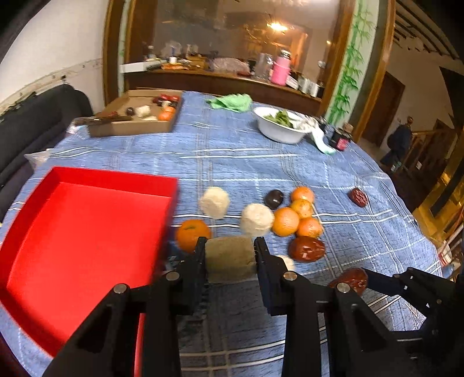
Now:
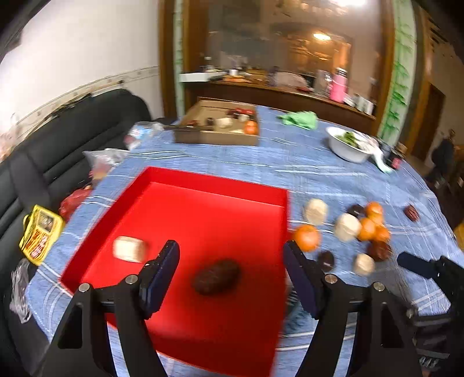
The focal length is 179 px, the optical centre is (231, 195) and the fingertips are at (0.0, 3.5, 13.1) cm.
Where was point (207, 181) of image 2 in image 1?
[102, 176]
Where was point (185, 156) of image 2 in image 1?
[93, 151]
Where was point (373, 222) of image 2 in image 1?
[295, 212]
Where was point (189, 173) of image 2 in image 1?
[86, 169]
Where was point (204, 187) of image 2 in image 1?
[100, 183]
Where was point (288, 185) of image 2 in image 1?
[190, 173]
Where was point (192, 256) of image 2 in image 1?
[78, 260]
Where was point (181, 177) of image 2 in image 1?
[81, 174]
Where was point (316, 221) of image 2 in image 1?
[214, 214]
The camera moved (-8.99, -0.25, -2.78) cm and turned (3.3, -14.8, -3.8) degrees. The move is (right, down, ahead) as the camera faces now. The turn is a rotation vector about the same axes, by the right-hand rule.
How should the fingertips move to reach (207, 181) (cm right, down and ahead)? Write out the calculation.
Match in image 1: (102, 176)
Lens distortion: too large to triangulate
Depth: about 26.9 cm
Right of the camera = (x - centre x) * depth / focal length = (207 - 231) * 26.9 / 179 = -3.6 cm
Down from the camera = (y - centre y) * depth / focal length = (181 - 195) * 26.9 / 179 = -2.1 cm
Offset = (right, down, depth) - fingertips = (-3.6, -2.1, 26.9) - (0.0, 3.5, 13.1) = (-3.6, -5.6, 13.8) cm
Would closing now pinch that exact spot? no
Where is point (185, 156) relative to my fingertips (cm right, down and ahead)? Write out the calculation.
Match in image 1: (93, 151)
Lens distortion: too large to triangulate
Depth: about 34.8 cm
Right of the camera: about -9.4 cm
Down from the camera: about -7.9 cm
Offset = (right, down, depth) - fingertips = (-9.4, -7.9, 34.8) - (0.0, 3.5, 13.1) = (-9.4, -11.4, 21.7) cm
Would closing now pinch that exact spot? no
